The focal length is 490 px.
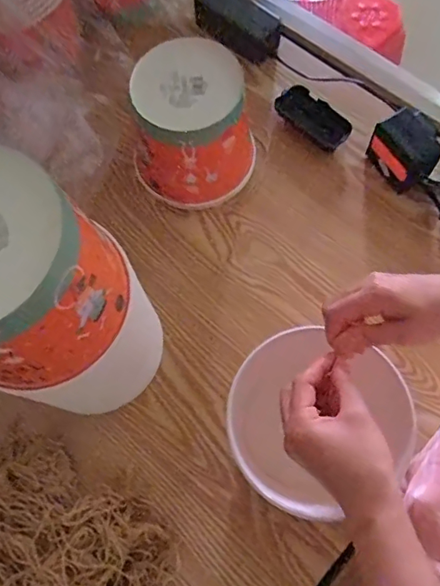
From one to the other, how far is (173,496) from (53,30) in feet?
1.90

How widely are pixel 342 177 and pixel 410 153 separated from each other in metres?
0.09

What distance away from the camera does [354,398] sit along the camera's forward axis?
1.182 feet

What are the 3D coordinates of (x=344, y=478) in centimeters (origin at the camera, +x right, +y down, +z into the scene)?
(8.8, 13.1, 34.7)

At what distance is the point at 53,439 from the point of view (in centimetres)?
54.6

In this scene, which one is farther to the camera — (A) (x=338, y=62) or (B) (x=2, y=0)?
(A) (x=338, y=62)

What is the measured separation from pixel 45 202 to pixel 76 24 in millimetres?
449

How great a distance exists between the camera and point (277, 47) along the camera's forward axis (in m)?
0.71

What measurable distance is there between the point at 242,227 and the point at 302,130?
16.7cm

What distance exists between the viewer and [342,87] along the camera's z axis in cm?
67.6

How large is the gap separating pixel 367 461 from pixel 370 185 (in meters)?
0.42

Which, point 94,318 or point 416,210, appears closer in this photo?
point 94,318

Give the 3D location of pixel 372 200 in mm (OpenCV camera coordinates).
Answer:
(202, -123, 651)

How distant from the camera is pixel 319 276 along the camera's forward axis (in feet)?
2.03

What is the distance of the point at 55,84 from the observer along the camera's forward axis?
0.62 meters

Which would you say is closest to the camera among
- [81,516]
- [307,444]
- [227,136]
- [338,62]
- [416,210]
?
[307,444]

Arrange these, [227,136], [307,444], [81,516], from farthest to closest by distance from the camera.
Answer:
[227,136], [81,516], [307,444]

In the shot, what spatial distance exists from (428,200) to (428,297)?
0.29m

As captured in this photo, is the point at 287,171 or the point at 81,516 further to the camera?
the point at 287,171

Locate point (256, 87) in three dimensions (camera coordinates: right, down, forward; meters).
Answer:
(0.053, -0.299, 0.711)

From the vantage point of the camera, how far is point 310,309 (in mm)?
599

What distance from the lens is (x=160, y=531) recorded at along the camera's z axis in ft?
1.68

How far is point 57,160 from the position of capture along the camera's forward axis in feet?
2.06
